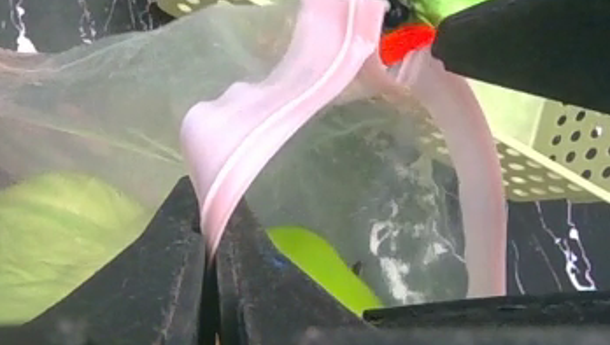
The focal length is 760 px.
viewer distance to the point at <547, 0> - 0.176 meters
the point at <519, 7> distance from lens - 0.179 meters
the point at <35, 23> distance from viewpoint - 0.394 meters
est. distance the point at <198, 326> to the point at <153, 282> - 0.010 meters
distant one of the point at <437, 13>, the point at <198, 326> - the point at <437, 13>
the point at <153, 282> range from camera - 0.092 meters
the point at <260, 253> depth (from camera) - 0.105 meters
